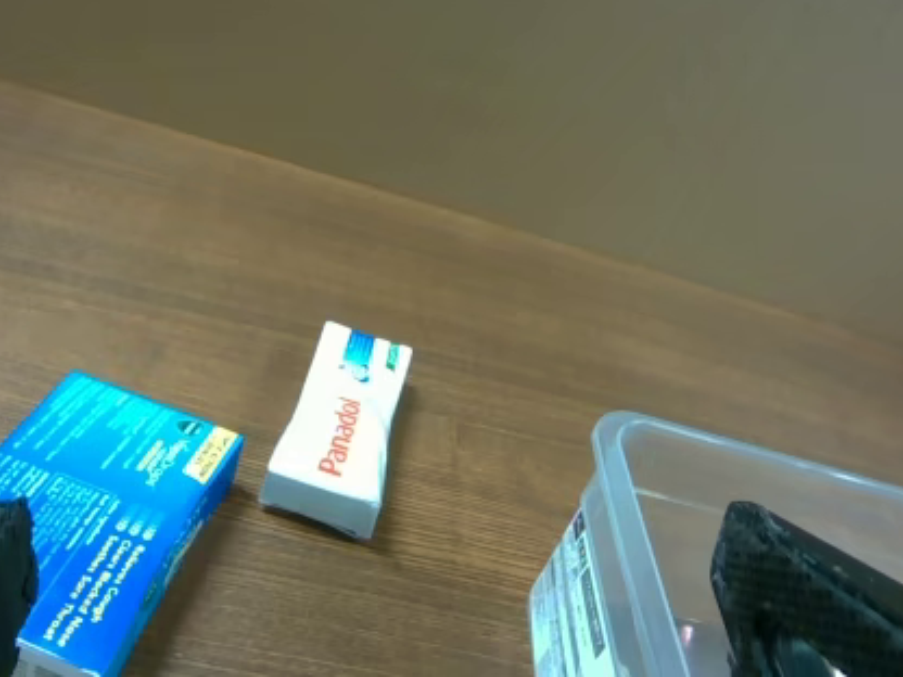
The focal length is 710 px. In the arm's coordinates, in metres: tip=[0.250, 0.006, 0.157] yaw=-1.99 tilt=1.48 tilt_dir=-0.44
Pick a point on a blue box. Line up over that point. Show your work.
Blue box: pixel (120, 467)
Going straight down, the gripper lands: below the image
Offset right in the image: about -0.059 m
Offset up in the image: about 0.123 m
Image right, in the arm's axes = (cos(yaw), sin(yaw)) = (cos(-1.99), sin(-1.99)) = (-0.407, -0.913)
Image up, in the arm's axes = (-sin(yaw), cos(yaw)) = (0.913, -0.407)
Move = offset right * image right + offset up * image up = -0.059 * (-0.407, -0.913) + 0.123 * (0.913, -0.407) = (0.136, 0.004) m
Goal = tip + move = (0.250, 0.006) + (0.136, 0.004) = (0.386, 0.010) m
Length of the move = sqrt(0.136^2 + 0.004^2) = 0.136 m
Lined up before the move (within 0.02 m)? 0.136 >= 0.02, so no
